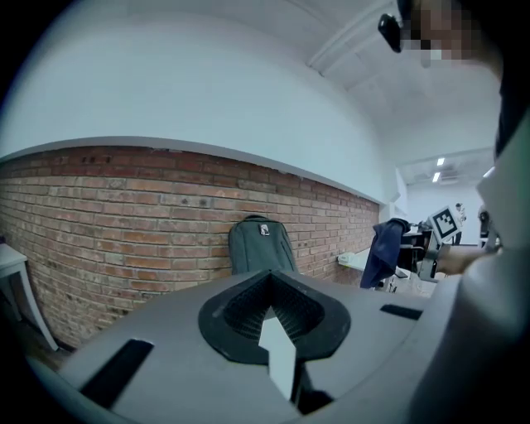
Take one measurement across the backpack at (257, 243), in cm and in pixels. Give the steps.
True span ≈ 26.8 cm
Edge pixels: (228, 245), (289, 242)
Span in the image = √((289 − 228)² + (245 − 242)²) = 61 px
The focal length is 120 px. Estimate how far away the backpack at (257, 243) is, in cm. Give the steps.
Distance from the camera = focal length × true span ÷ span in the image = 120 × 26.8 ÷ 61 = 52.7 cm
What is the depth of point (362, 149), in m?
1.089
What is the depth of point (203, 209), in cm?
55.1
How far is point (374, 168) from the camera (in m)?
1.262
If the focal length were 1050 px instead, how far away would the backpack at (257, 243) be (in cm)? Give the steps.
Distance from the camera = focal length × true span ÷ span in the image = 1050 × 26.8 ÷ 61 = 461.3 cm
